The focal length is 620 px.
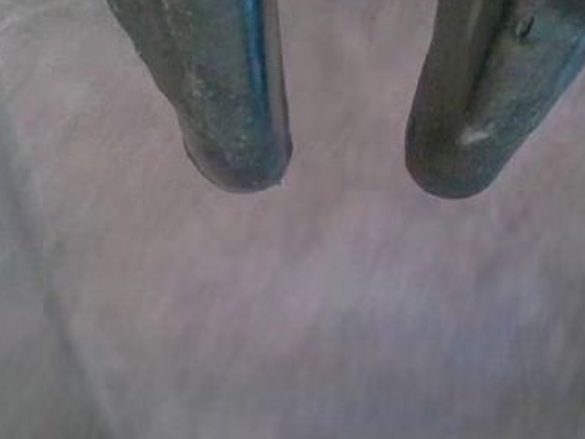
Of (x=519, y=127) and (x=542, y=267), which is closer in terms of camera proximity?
(x=519, y=127)

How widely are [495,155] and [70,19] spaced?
0.29 m

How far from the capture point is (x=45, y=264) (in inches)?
14.74

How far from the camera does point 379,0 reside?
1.019ft

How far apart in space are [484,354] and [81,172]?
11.70 inches

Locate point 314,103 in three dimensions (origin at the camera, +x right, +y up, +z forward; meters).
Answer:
(0.012, 0.061, 0.321)

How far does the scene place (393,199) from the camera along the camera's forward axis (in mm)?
346

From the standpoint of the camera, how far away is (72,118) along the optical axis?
32.8 cm

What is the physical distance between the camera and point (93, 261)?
1.209 ft

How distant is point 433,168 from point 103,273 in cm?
31.2

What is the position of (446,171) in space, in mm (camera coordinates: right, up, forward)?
(23, 7, 90)

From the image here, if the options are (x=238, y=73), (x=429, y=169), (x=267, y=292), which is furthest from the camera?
(x=267, y=292)

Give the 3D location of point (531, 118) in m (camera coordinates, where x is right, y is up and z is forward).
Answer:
(0.028, 0.012, 0.070)

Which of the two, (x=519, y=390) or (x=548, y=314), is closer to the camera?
(x=548, y=314)

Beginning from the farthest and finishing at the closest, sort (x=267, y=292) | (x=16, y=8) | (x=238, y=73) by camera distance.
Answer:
(x=267, y=292) → (x=16, y=8) → (x=238, y=73)

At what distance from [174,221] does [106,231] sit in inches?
1.58

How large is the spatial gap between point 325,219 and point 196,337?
0.12 m

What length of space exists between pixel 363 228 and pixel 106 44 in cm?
16.9

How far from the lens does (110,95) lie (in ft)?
1.06

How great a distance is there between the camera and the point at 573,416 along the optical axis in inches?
20.89

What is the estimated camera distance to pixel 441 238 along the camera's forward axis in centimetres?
36.4

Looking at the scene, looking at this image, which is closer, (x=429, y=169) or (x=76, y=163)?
(x=429, y=169)

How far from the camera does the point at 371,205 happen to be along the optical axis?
1.141 ft
